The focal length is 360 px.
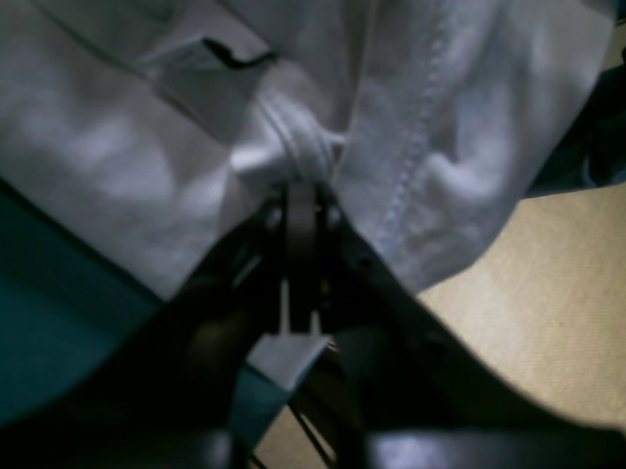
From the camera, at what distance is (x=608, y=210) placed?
1.262 m

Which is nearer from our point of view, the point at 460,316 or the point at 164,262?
the point at 164,262

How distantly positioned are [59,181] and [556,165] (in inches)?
36.10

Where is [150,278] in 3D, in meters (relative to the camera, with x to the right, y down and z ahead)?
(-0.062, 0.017, 0.133)

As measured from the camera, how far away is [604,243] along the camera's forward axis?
1.245m

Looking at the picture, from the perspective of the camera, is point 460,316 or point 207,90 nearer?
point 207,90

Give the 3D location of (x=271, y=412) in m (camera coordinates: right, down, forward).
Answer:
(-0.018, 0.076, 0.150)

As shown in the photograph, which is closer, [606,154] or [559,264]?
[606,154]

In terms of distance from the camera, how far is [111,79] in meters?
0.134

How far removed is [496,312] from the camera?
107.2cm

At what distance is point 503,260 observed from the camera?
109.5cm

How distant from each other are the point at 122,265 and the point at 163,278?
0.016 meters

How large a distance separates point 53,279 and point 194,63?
96 mm

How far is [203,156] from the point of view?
0.134 metres

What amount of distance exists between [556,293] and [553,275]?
0.194 ft

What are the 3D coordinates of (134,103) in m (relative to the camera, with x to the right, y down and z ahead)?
(-0.070, -0.051, 0.136)

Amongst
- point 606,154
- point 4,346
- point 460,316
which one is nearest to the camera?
point 4,346

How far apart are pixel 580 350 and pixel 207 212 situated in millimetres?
1434

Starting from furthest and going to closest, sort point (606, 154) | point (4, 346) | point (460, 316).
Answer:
point (460, 316) > point (606, 154) > point (4, 346)

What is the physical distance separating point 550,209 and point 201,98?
1319 millimetres

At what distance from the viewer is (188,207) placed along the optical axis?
0.446 ft

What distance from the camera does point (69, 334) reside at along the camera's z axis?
0.128 m

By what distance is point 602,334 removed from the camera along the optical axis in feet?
3.973
